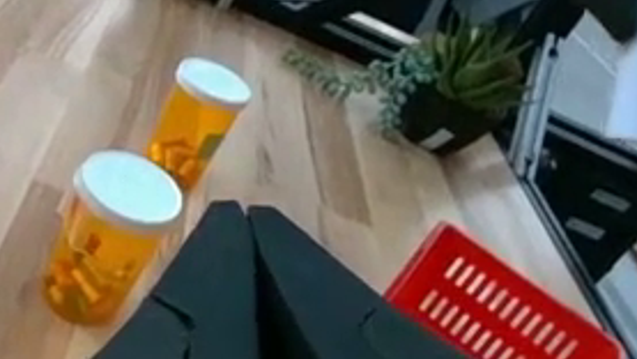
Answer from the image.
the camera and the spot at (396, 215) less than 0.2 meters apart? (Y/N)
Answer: N
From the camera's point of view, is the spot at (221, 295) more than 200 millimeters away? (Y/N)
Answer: N
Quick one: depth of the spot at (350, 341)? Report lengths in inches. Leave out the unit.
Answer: 2.7
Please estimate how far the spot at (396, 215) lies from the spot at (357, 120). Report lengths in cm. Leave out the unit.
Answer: 13.1
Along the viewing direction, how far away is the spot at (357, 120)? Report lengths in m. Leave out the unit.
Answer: 0.663
